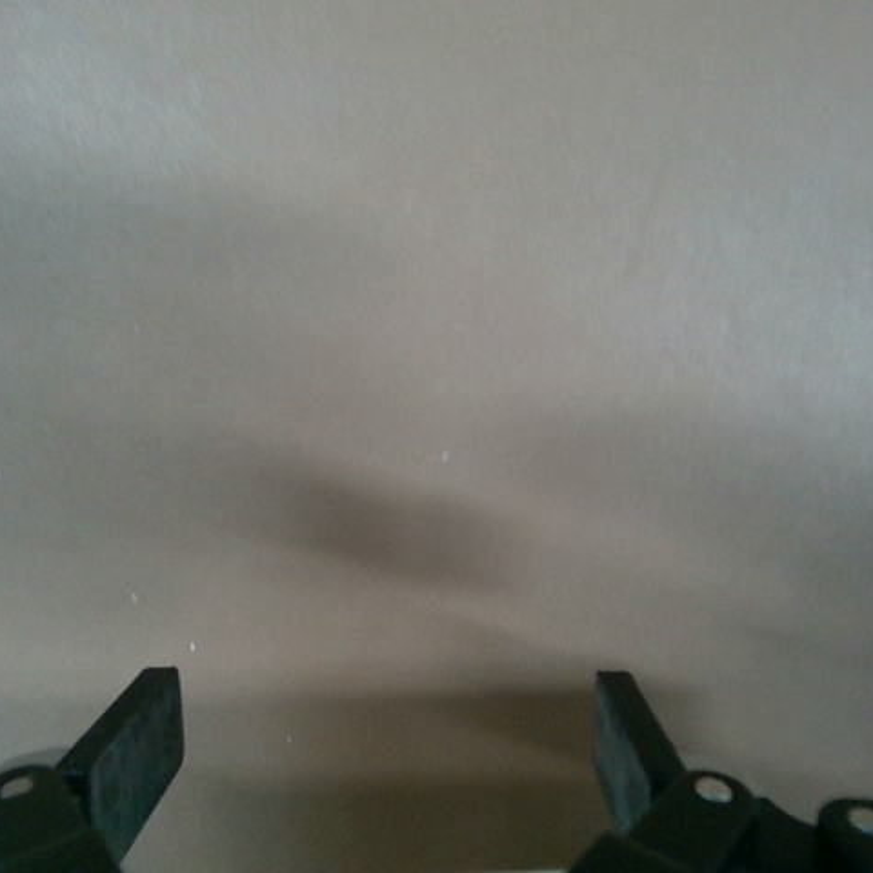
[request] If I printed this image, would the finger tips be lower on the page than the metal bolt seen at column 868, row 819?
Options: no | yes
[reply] no
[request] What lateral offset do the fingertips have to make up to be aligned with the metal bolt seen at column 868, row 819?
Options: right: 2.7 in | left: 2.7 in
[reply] right: 2.7 in
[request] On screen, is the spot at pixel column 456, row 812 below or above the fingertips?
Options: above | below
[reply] below
